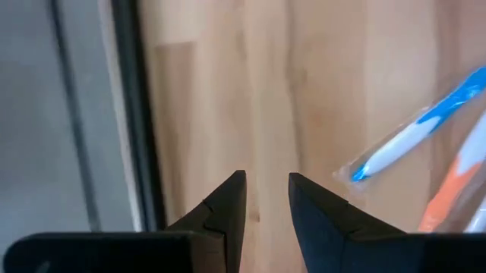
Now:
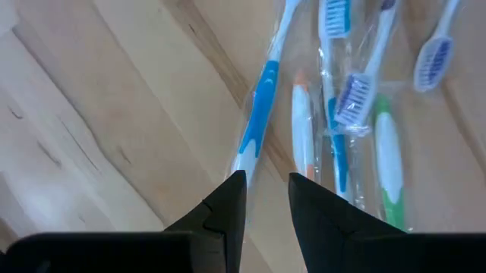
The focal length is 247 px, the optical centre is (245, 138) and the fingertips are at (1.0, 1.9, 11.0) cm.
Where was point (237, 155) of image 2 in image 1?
[410, 124]
